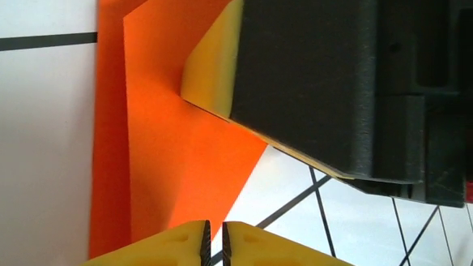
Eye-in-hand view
**Question:** how far in front of the tool tip is the orange-red paper sheet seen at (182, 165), along the approach
Use mm.
**Answer:** 39

